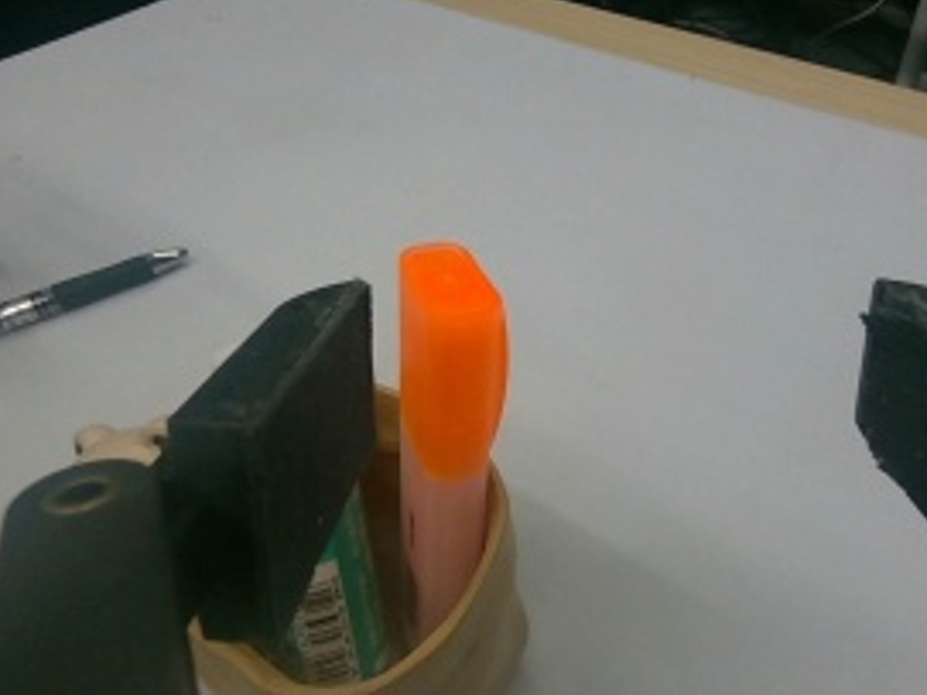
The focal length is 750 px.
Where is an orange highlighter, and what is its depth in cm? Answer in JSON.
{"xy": [453, 309], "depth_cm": 12.6}
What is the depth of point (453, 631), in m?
0.137
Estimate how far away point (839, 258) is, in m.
0.321
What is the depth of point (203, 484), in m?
0.068
